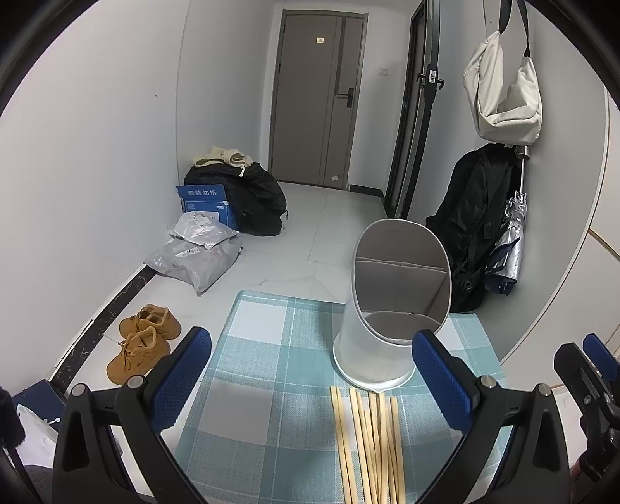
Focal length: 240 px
Find out if the point at (361, 219) is farther than 0.91m from the camera
Answer yes or no. -> yes
Who's farther from the camera here, the point at (215, 254) or the point at (316, 80)? -> The point at (316, 80) is the farther one.
Calculate the distance from the point at (316, 80) to the point at (207, 135). Use meters. Roughly is fine. -> ~1.35m
In this picture, how far from the camera is the point at (233, 254) (meters)? Roughly is fine. -> It's 1.13m away.
Which is more close to camera, the point at (207, 135) or the point at (238, 290)? -> Looks like the point at (238, 290).
Please report the distance between the lens and the point at (279, 280). Use meters. Roughly is fine. -> Roughly 1.09m from the viewpoint.
